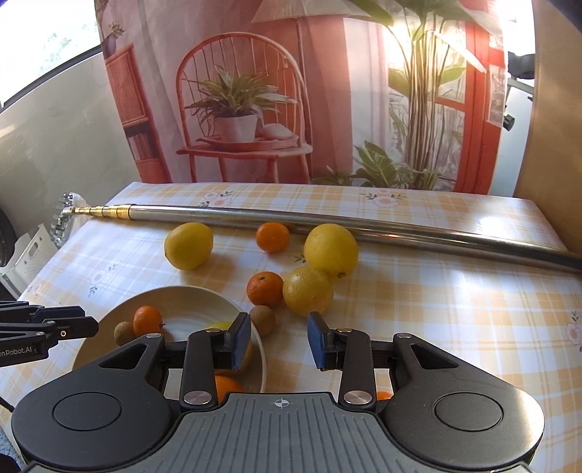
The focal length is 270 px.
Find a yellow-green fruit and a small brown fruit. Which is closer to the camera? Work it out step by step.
Yellow-green fruit: at (188, 243), depth ~ 29.8 cm
Small brown fruit: at (261, 314), depth ~ 23.6 cm
Comparison: 23.6 < 29.8
Closer: small brown fruit
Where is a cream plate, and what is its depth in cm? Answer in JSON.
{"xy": [186, 307], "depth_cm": 26.4}
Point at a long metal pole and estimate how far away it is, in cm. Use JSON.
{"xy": [409, 235], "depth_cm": 28.7}
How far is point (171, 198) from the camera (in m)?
0.492
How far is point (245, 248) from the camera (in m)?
0.343
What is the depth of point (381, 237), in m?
0.298
